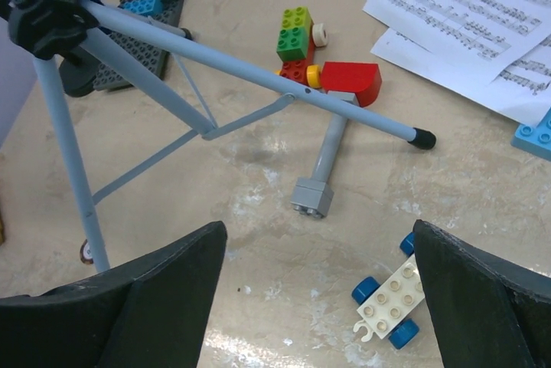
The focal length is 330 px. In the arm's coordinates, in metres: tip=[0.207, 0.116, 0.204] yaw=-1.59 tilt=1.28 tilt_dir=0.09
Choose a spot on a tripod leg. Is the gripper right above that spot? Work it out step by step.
Tripod leg: pixel (44, 65)
Where the gripper would land: (379, 295)
Offset right in the image: about -0.183 m
Offset up in the image: about 0.132 m
Image right, in the arm's axes = (cos(yaw), sin(yaw)) = (cos(-1.59), sin(-1.59)) = (-0.019, -1.000)
Image up, in the arm's axes = (-sin(yaw), cos(yaw)) = (1.000, -0.019)
Move = offset right * image right + offset up * image up = -0.183 * (-0.019, -1.000) + 0.132 * (1.000, -0.019) = (0.135, 0.180) m
Goal = tip + move = (0.207, 0.116) + (0.135, 0.180) = (0.342, 0.296) m
Distance to move = sqrt(0.135^2 + 0.180^2) = 0.225 m
Lined up (within 0.02 m)? 0.225 >= 0.02, so no
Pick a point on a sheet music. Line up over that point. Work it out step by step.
Sheet music: pixel (479, 34)
Where the gripper would land: (379, 295)
Offset right in the image: about 0.128 m
Offset up in the image: about 0.253 m
Image right, in the arm's axes = (cos(yaw), sin(yaw)) = (cos(-1.59), sin(-1.59)) = (-0.019, -1.000)
Image up, in the arm's axes = (-sin(yaw), cos(yaw)) = (1.000, -0.019)
Move = offset right * image right + offset up * image up = 0.128 * (-0.019, -1.000) + 0.253 * (1.000, -0.019) = (0.251, -0.133) m
Goal = tip + move = (0.207, 0.116) + (0.251, -0.133) = (0.458, -0.017) m
Distance to move = sqrt(0.251^2 + (-0.133)^2) = 0.284 m
Lined up before the move (within 0.02 m)? 0.284 >= 0.02, so no
